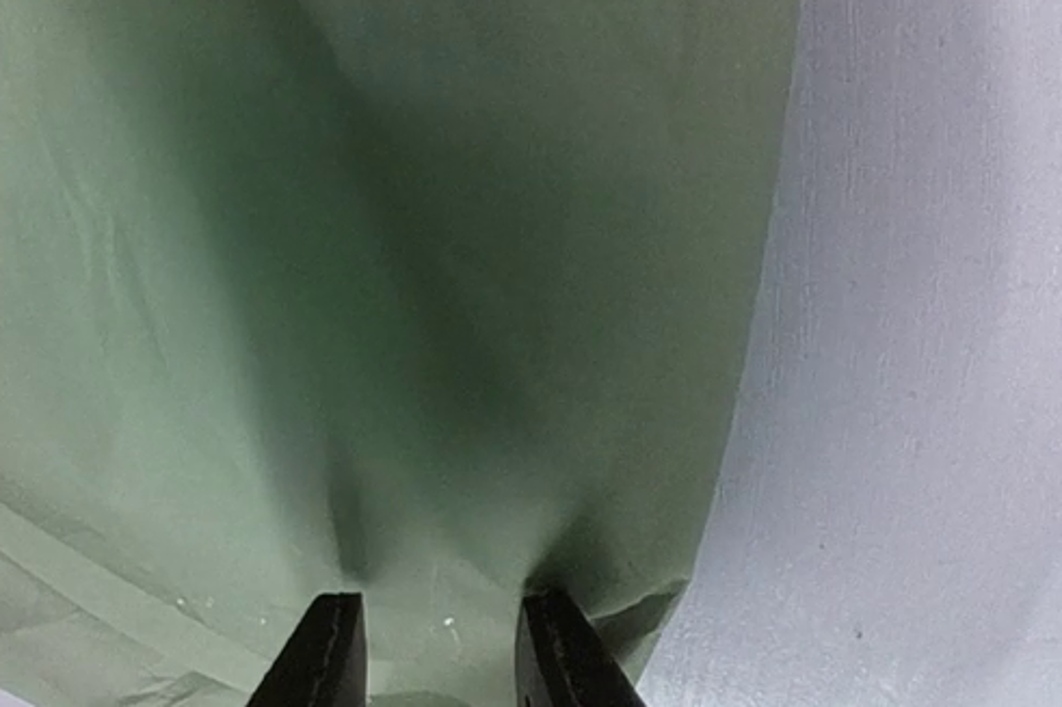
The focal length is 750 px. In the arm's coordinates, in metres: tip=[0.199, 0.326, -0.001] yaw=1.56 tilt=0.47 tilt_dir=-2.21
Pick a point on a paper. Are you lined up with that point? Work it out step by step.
Paper: pixel (273, 119)
Going straight down, the gripper lands at: (464, 607)
Error right in the picture ≈ -0.023 m
Error up in the picture ≈ 0.068 m
Picture right, in the arm's axes = (cos(yaw), sin(yaw)) = (cos(1.56), sin(1.56)) = (0.011, 1.000)
Picture up, in the arm's axes = (-sin(yaw), cos(yaw)) = (-1.000, 0.011)
Move = error right × picture right + error up × picture up = -0.023 × (0.011, 1.000) + 0.068 × (-1.000, 0.011) = (-0.068, -0.022) m
Target = tip + move = (0.199, 0.326) + (-0.068, -0.022) = (0.131, 0.304) m
Distance to move = √((-0.068)² + (-0.022)²) = 0.071 m
Lined up (within 0.02 m)? 0.071 ≥ 0.02, so no
